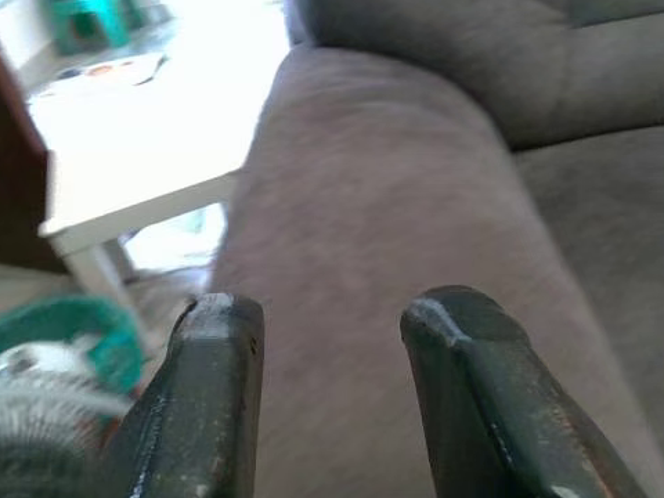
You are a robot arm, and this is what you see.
* **closer: the surface at (208,448) or the surface at (388,115):** surface at (208,448)
* **distance camera to the surface at (602,246) (cm):** 52.4
* **farther item, the surface at (85,206) vs the surface at (233,242):** surface at (85,206)
